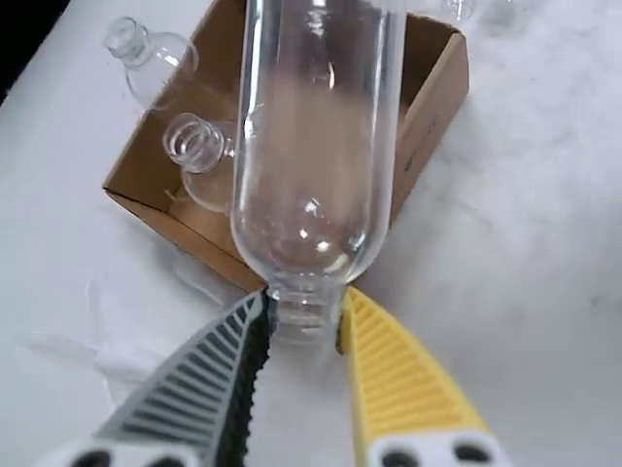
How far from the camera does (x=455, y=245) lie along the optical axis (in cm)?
23.4

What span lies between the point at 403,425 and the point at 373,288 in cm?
16.2

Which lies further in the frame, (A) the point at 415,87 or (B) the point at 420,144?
(A) the point at 415,87

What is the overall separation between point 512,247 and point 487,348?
52mm

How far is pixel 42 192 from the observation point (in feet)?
1.267

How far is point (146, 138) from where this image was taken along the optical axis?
0.268 meters

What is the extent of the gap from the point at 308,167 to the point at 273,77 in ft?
0.081

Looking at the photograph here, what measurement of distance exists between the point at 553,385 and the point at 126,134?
0.345 metres

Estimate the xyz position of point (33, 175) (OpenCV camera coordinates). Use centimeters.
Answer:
(-25.1, -5.3, 39.8)

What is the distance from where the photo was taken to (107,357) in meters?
0.307

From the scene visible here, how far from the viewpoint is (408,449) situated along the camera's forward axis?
0.076 meters

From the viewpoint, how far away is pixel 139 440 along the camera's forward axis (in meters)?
0.077

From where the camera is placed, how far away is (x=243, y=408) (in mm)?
94

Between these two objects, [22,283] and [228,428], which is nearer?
[228,428]

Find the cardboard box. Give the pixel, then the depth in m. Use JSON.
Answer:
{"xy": [432, 117], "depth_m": 0.216}

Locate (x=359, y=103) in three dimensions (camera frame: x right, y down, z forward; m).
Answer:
(0.012, -0.034, 0.113)

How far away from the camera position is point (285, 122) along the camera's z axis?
11.2 cm

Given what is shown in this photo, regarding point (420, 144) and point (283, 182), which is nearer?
point (283, 182)

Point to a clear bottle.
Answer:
(316, 146)
